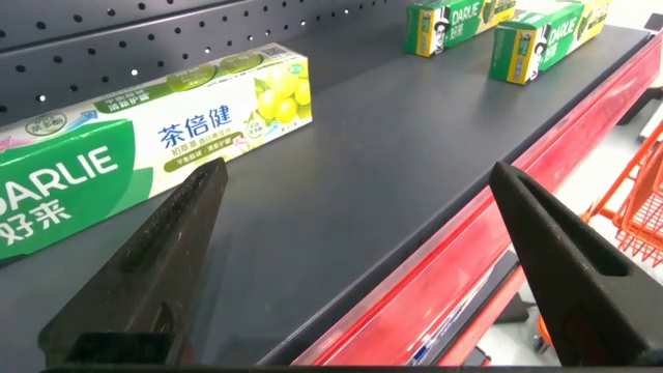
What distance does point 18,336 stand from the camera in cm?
15.0

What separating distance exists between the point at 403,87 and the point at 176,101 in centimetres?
19.5

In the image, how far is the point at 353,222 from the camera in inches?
7.48

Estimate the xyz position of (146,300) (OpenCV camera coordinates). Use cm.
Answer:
(-3.9, 2.3, 7.3)

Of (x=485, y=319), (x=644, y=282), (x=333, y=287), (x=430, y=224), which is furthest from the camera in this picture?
(x=485, y=319)

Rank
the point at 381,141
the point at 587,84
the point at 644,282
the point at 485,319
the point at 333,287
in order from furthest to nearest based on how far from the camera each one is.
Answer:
the point at 485,319, the point at 587,84, the point at 381,141, the point at 333,287, the point at 644,282

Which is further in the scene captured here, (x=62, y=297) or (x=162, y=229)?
(x=62, y=297)

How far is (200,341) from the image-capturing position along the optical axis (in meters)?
0.145

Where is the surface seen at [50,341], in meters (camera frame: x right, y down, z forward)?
(-0.052, 0.028, 0.064)

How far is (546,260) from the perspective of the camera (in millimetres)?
91

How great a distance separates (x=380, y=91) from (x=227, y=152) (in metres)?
0.148

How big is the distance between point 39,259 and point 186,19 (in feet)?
0.805

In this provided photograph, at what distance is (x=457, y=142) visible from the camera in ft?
0.788

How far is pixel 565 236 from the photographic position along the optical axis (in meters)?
0.088

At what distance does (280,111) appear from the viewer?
238 mm

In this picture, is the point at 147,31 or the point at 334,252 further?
the point at 147,31

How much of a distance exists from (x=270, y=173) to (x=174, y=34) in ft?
0.656

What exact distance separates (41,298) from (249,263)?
98 mm

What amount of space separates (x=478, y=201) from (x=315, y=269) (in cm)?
10.1

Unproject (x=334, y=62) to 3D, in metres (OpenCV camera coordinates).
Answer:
(0.006, -0.133, 0.348)

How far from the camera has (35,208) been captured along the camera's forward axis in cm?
17.3

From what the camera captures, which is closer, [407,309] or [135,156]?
[407,309]

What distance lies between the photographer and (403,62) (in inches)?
13.61
